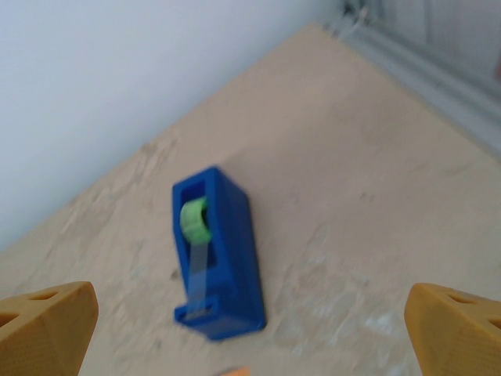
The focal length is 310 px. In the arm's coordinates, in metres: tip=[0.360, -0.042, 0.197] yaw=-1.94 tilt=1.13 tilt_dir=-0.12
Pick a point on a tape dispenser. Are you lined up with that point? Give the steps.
Tape dispenser: at (220, 254)
Where the gripper would land if lowered vertically: (370, 356)
Gap right in the picture: about -0.099 m
Gap up in the picture: about 0.079 m
Picture right, in the arm's axes = (cos(yaw), sin(yaw)) = (cos(-1.94), sin(-1.94)) = (-0.361, -0.933)
Picture up, in the arm's axes = (-sin(yaw), cos(yaw)) = (0.933, -0.361)
Move = gap right * picture right + gap up * picture up = -0.099 * (-0.361, -0.933) + 0.079 * (0.933, -0.361) = (0.109, 0.064) m
Goal = tip + move = (0.360, -0.042) + (0.109, 0.064) = (0.469, 0.022) m
Length of the move = sqrt(0.109^2 + 0.064^2) = 0.126 m
Lined up (within 0.02 m)? 0.126 >= 0.02, so no
